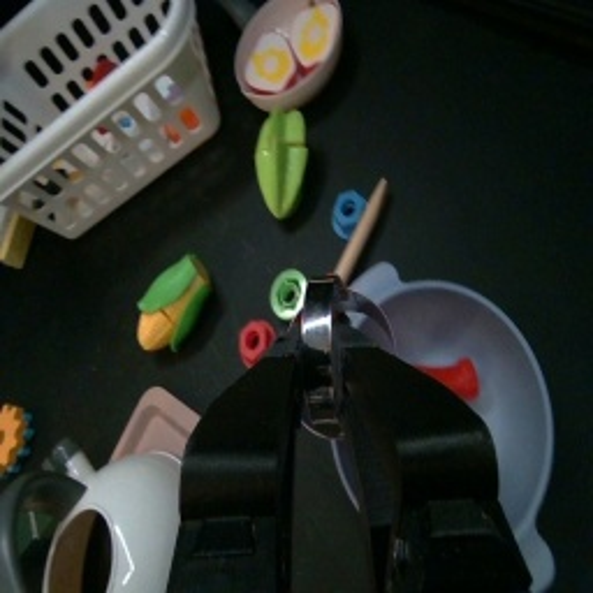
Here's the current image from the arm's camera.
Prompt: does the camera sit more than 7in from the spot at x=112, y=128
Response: Yes.

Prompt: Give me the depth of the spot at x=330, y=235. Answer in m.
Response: 0.331m.

